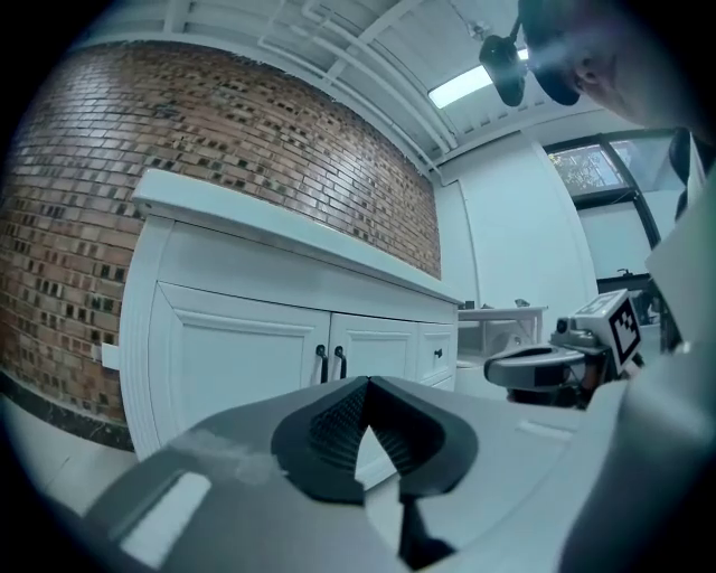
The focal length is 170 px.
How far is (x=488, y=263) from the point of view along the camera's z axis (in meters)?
1.302

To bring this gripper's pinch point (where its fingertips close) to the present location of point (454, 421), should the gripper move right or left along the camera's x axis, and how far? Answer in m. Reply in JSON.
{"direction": "right", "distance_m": 0.025}

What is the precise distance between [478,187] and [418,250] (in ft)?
3.443

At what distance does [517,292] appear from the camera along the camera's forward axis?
1.090 metres

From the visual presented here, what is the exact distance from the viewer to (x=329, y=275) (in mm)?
325

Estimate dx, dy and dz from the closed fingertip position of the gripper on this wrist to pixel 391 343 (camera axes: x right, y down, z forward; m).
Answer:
(0.067, 0.084, 0.303)

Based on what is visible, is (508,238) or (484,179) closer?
(508,238)

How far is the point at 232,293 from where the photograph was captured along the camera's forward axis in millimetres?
216

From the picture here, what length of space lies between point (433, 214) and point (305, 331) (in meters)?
1.932

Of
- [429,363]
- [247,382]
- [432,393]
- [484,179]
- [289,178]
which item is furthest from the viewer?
[484,179]

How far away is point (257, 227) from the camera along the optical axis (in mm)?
210

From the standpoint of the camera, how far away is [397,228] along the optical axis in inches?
49.32

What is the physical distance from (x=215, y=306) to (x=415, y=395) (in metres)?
0.269

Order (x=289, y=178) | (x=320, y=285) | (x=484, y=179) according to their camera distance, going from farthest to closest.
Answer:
(x=484, y=179) > (x=289, y=178) > (x=320, y=285)

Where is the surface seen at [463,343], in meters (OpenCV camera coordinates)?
(0.903, 0.478, 1.324)

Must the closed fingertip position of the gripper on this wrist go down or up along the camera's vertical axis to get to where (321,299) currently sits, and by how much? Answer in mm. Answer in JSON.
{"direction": "up", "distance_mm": 34}

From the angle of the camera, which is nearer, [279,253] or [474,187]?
[279,253]

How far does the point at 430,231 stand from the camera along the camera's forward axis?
1.604 m

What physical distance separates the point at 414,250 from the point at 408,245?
0.261 feet

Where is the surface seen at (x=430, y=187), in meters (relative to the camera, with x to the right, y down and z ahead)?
(0.835, -1.236, 1.790)

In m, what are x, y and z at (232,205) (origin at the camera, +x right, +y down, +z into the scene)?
(-0.178, -0.116, 0.186)

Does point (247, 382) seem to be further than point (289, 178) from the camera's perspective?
No

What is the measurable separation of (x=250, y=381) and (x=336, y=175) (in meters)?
1.121

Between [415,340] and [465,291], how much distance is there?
125.3 cm

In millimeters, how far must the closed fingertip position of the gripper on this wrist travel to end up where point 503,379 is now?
142

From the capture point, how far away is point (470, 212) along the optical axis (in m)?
1.478

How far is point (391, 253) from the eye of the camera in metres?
1.170
